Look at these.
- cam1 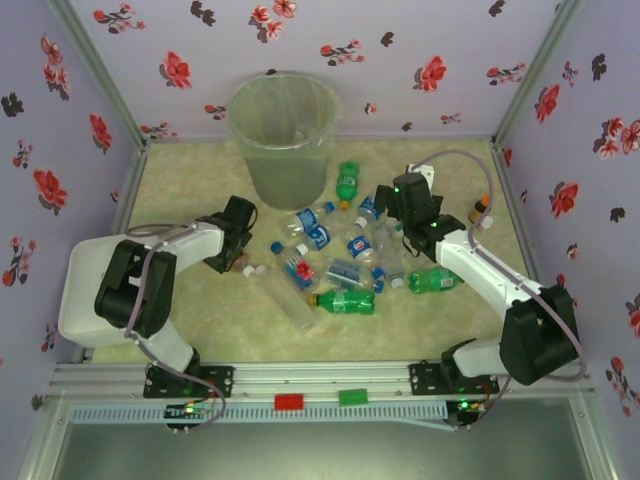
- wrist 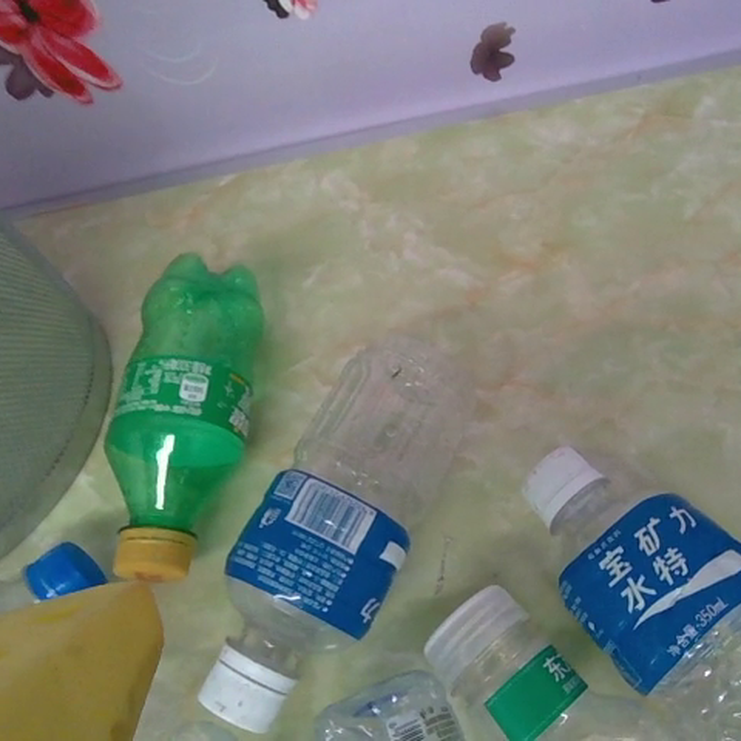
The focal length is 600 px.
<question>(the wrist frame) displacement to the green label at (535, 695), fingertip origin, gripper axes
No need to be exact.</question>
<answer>Right 3 cm, then down 11 cm, then forward 7 cm</answer>
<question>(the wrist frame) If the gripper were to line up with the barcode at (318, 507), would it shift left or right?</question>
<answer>Left</answer>
